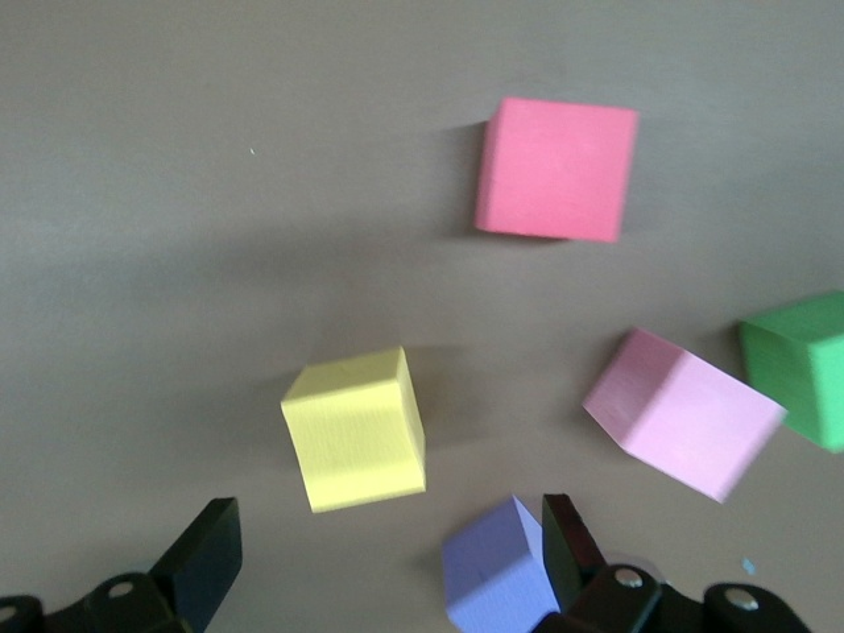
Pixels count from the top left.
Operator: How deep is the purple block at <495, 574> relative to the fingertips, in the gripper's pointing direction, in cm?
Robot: Estimated 10.7cm.
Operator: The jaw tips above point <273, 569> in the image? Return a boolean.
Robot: True.
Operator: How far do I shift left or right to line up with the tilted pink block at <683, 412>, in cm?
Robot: Probably 14.3cm right.
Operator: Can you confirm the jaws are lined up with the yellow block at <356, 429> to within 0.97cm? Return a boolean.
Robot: false
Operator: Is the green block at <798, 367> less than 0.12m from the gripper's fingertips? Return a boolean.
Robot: false
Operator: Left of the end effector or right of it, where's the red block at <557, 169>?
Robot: Right.
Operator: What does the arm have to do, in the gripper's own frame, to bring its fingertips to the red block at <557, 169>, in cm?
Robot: Move the gripper 7.1cm right, 11.9cm up and 8.1cm forward.
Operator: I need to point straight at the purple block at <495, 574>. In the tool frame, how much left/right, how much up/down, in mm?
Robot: Shift 51mm right and 95mm down.
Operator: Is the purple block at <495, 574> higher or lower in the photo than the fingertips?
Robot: In the photo, the purple block at <495, 574> appears lower than the fingertips.
